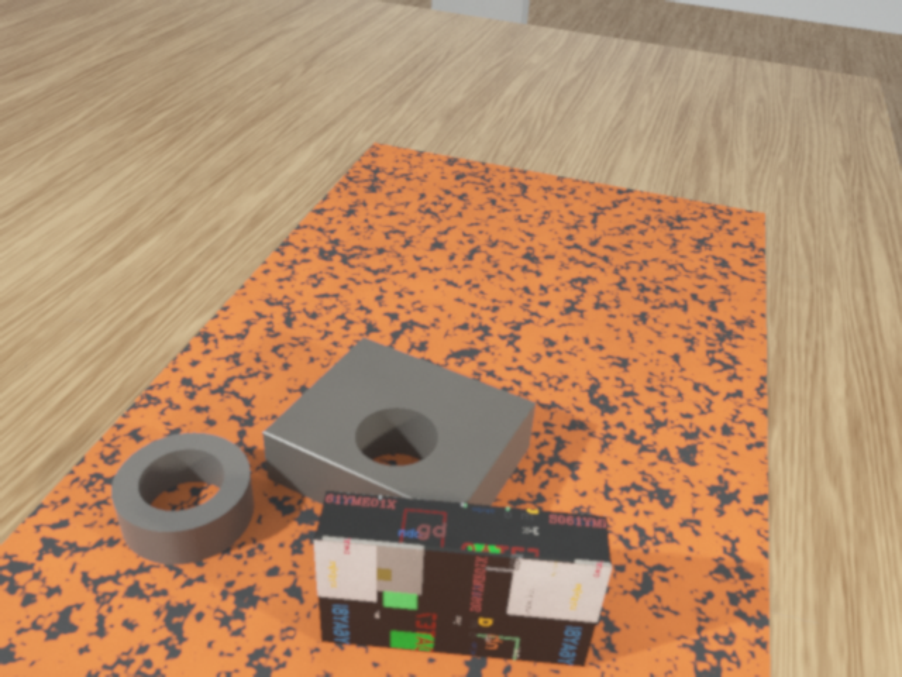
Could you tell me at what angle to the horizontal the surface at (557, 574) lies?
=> about 90 degrees
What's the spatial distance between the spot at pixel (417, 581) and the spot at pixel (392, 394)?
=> about 10.4 cm
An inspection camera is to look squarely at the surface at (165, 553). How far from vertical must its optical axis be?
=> about 90 degrees
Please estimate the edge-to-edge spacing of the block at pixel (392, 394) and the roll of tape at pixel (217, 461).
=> about 0.8 cm
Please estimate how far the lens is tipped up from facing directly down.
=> about 53 degrees
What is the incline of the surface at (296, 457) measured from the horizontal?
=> about 90 degrees
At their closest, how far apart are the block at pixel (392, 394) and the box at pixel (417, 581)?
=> about 1.7 cm
